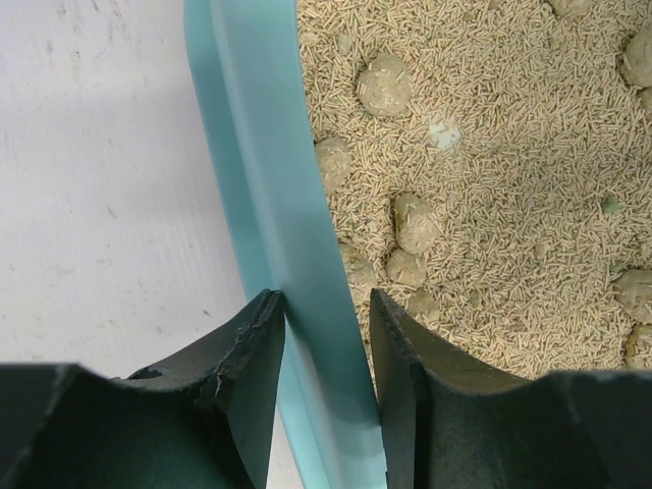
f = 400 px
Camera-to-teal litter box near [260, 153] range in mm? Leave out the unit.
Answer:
113
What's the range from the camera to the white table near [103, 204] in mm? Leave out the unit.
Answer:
253
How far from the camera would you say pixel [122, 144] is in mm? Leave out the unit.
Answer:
247
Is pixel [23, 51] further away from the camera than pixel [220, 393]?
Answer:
Yes
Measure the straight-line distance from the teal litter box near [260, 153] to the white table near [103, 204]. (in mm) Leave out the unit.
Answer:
187
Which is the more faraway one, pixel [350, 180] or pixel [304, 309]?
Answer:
pixel [350, 180]
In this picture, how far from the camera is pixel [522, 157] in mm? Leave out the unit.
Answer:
256
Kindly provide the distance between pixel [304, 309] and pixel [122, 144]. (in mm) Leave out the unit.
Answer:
193
